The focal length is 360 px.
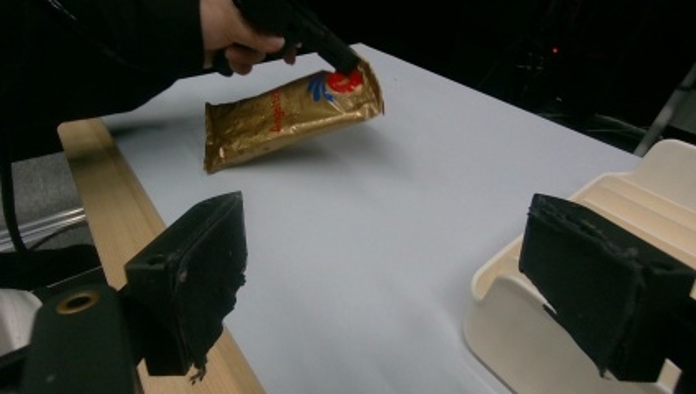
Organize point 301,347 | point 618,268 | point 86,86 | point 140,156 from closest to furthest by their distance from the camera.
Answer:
point 618,268
point 301,347
point 86,86
point 140,156

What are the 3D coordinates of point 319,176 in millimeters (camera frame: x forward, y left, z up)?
(380, 30, 21)

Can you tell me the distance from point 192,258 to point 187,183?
0.32 metres

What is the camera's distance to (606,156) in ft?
1.44

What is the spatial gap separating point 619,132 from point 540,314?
2.10 m

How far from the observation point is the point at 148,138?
1.387 feet

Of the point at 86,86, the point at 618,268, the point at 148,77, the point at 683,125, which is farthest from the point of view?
the point at 683,125

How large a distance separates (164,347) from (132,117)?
1.585 feet

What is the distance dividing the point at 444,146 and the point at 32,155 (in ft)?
4.95

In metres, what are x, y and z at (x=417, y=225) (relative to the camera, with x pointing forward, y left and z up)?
(0.327, -0.064, -0.027)

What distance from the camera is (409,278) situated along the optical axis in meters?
0.28

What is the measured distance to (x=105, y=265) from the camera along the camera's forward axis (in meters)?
0.30

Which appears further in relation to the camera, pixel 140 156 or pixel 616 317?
pixel 140 156

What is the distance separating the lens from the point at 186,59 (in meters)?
0.34

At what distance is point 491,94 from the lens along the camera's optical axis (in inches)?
64.66

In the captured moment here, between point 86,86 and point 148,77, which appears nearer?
point 86,86

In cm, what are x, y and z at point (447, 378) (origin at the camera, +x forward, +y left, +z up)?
(22.1, -6.2, -11.3)

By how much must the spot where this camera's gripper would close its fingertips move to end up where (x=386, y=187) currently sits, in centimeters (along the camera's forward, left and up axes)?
(25.6, -3.2, 1.5)

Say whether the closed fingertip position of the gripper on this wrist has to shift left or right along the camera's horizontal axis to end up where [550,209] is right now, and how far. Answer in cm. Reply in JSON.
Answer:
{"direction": "right", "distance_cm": 4.0}

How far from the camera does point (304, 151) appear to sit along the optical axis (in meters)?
0.41

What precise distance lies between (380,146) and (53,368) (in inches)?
15.84

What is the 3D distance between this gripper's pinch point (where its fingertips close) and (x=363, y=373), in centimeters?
15.0

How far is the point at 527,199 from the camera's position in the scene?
0.36 metres

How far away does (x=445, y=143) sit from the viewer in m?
0.45

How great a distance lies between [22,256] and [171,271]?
45.7 centimetres

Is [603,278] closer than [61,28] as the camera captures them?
Yes

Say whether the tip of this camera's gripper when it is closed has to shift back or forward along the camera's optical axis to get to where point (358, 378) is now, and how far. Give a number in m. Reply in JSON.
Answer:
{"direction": "forward", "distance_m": 0.106}
